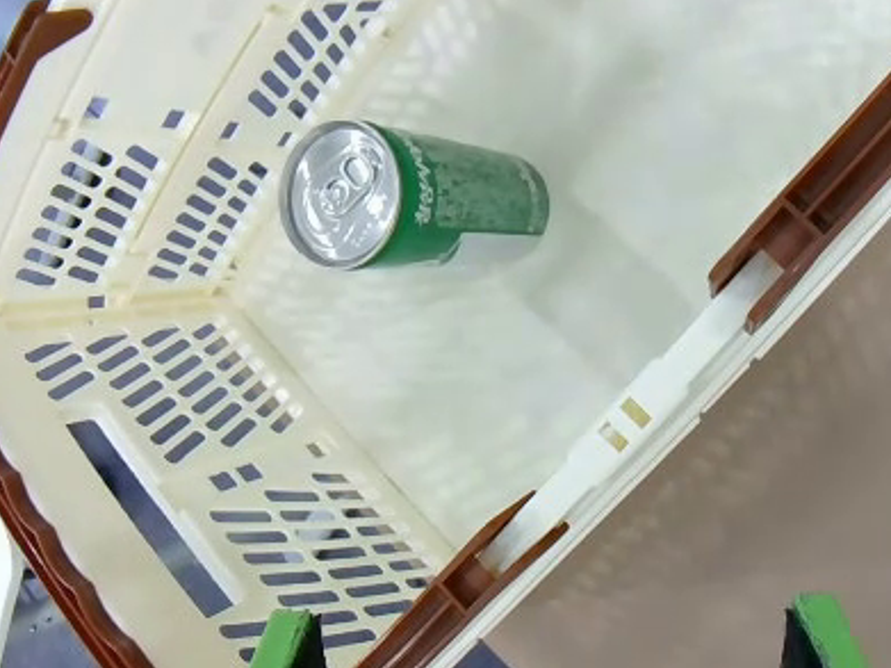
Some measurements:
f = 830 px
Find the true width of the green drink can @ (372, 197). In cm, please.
The green drink can @ (372, 197) is approximately 4.5 centimeters in width.
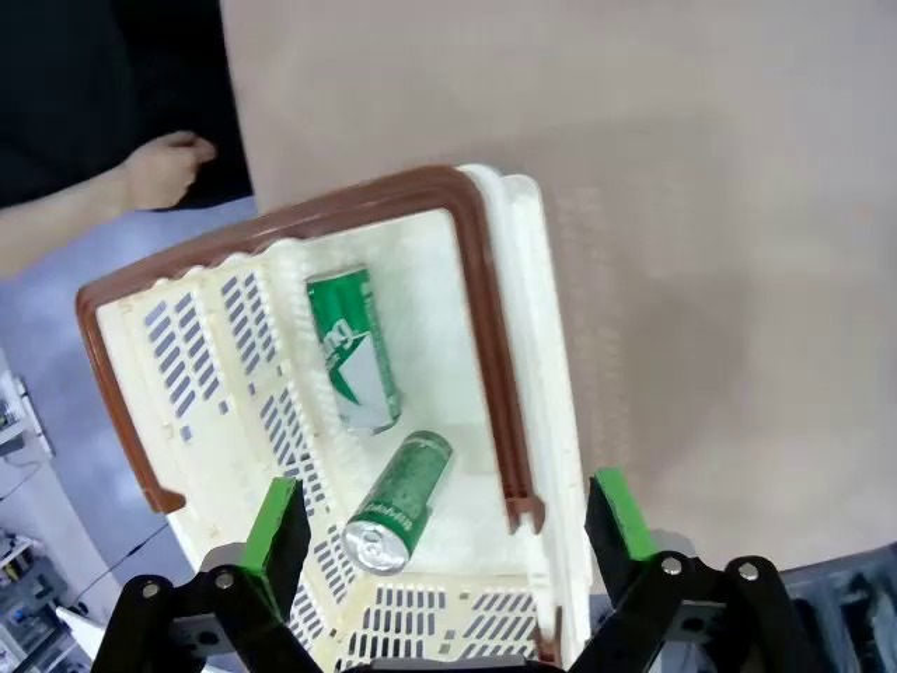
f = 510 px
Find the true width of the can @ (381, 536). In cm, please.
The can @ (381, 536) is approximately 4.8 centimeters in width.
